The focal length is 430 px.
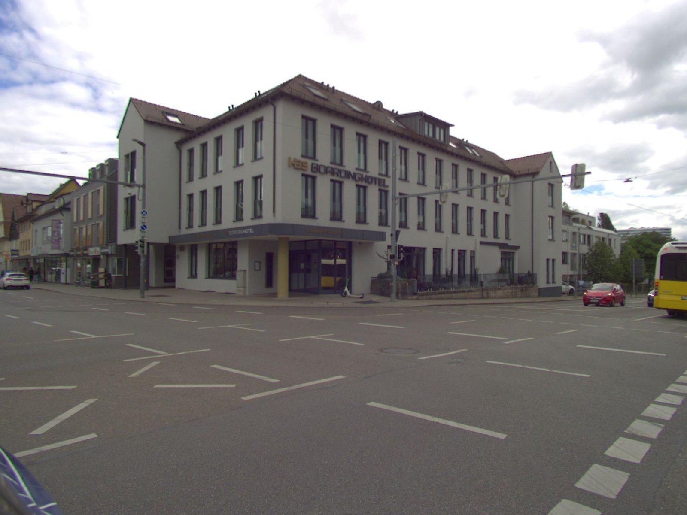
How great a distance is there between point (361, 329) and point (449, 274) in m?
20.4

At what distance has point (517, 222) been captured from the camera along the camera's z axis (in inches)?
1630

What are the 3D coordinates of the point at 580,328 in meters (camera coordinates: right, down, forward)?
(7.44, 2.18, 13.29)

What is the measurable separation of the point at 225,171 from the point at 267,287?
7673 mm

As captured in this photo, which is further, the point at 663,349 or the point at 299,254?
the point at 299,254

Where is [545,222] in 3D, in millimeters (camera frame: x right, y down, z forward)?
(19316, -3311, 40632)

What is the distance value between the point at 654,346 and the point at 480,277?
90.5 feet

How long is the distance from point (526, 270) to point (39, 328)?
3868 centimetres

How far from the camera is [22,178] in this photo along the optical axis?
2002 centimetres

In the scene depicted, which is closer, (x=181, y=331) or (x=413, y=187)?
(x=181, y=331)

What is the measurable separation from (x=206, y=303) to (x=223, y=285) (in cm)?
415

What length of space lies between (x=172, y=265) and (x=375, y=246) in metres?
18.3

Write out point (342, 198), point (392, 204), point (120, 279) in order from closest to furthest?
1. point (392, 204)
2. point (342, 198)
3. point (120, 279)

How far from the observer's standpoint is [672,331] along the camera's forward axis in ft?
43.9

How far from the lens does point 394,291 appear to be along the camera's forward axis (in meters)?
23.3

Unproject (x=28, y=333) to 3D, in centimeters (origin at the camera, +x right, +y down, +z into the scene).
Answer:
(-794, 187, 1097)

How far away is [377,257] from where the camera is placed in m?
27.6

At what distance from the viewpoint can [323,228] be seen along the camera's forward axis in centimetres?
2441

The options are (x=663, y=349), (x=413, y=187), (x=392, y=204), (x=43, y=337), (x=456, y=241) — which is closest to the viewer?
(x=663, y=349)

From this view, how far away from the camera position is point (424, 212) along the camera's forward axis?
103 feet

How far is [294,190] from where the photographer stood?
2303cm

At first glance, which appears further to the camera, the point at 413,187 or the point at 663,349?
the point at 413,187

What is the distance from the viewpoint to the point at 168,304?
22.1 metres
